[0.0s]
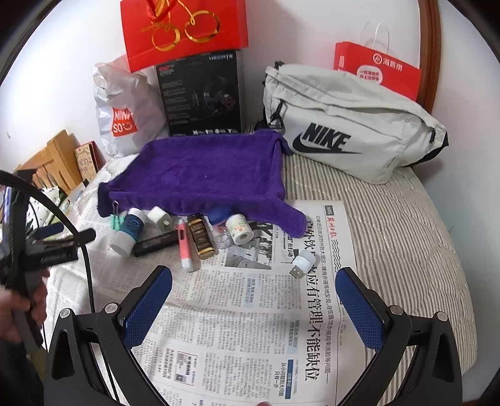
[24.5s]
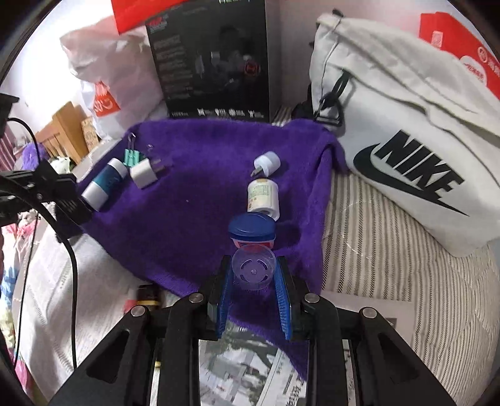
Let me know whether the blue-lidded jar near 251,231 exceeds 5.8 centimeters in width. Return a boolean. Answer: False
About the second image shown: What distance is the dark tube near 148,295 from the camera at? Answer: 13.9 centimeters
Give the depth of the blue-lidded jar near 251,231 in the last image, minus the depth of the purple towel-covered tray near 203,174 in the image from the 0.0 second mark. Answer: -22.9 centimeters
